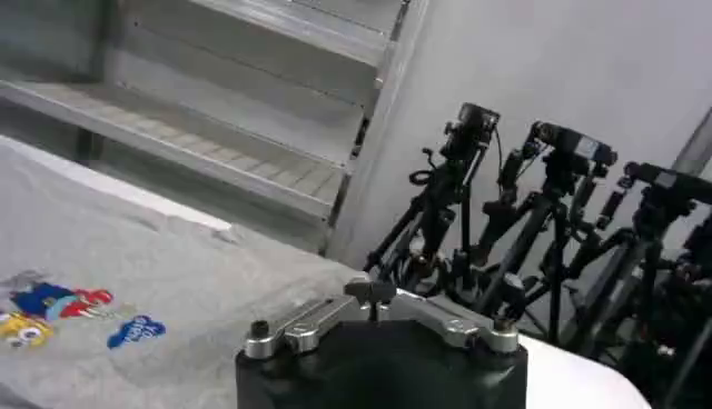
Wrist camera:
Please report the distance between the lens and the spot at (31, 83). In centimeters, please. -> around 98.9 cm
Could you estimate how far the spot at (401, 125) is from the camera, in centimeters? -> around 131.3 cm
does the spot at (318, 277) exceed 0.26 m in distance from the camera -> yes
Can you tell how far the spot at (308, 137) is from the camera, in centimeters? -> around 121.5 cm
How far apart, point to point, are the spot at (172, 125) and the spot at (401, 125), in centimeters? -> around 73.5 cm
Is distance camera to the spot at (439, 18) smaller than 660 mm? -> no
